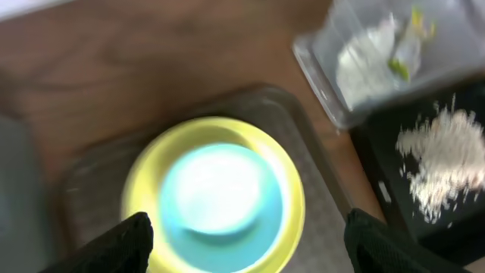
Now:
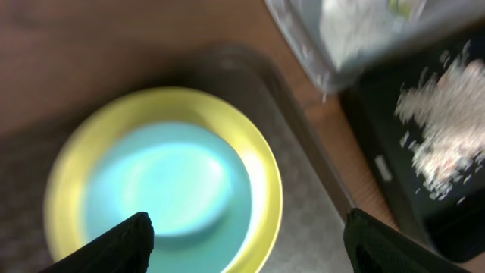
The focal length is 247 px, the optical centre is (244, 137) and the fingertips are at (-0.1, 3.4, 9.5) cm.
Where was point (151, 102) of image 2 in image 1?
[206, 127]
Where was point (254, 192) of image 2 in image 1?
[282, 203]
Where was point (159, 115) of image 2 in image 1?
[211, 138]
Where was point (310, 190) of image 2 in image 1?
[324, 206]
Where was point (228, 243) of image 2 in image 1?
[259, 244]
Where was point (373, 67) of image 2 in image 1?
[379, 110]
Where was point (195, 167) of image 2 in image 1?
[237, 180]
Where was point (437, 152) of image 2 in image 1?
[430, 183]
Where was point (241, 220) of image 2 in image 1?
[271, 225]
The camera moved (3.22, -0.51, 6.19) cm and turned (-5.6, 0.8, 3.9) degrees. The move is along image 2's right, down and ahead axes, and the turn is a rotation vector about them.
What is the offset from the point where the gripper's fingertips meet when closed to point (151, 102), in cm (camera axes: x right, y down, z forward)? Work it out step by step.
Match in image 1: (206, 127)
Lens distortion: small
With the camera's turn undone = (206, 127) rotated by (5.6, -0.8, -3.9) degrees = (201, 105)
Disparity in x = 201 - 151 = 50 px
Pixels from centre = 201 - 244 = -43 px
Depth = (focal length × move right - pixels from centre × move ahead) / disparity = (247 × 3.22 - (-43) × 6.19) / 50 = (795.34 - (-266.17)) / 50 = 1061.51 / 50 = 21.2 cm
Right of the camera = (x - centre x) × depth / focal length = (151 - 244) × 21.2 / 247 = -8.0 cm
Down from the camera = (y - centre y) × depth / focal length = (102 - 137) × 21.2 / 247 = -3.0 cm
Offset = (right, down, depth) - fingertips = (-8.0, -3.0, 21.2) - (-0.1, 3.4, 9.5) = (-7.9, -6.4, 11.7) cm
Is that point where the fingertips would close? no
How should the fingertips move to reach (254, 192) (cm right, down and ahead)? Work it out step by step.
Match in image 1: (282, 203)
Lens distortion: small
With the camera's turn undone = (282, 203) rotated by (5.6, -0.8, -3.9) degrees = (281, 175)
Disparity in x = 281 - 254 = 27 px
Pixels from centre = 281 - 244 = 37 px
Depth = (focal length × move right - pixels from centre × move ahead) / disparity = (247 × 3.22 - 37 × 6.19) / 27 = (795.34 - 229.03) / 27 = 566.31 / 27 = 21.0 cm
Right of the camera = (x - centre x) × depth / focal length = (254 - 244) × 21.0 / 247 = 0.9 cm
Down from the camera = (y - centre y) × depth / focal length = (192 - 137) × 21.0 / 247 = 4.7 cm
Offset = (right, down, depth) - fingertips = (0.9, 4.7, 21.0) - (-0.1, 3.4, 9.5) = (1.0, 1.3, 11.5) cm
Is that point where the fingertips would close? no
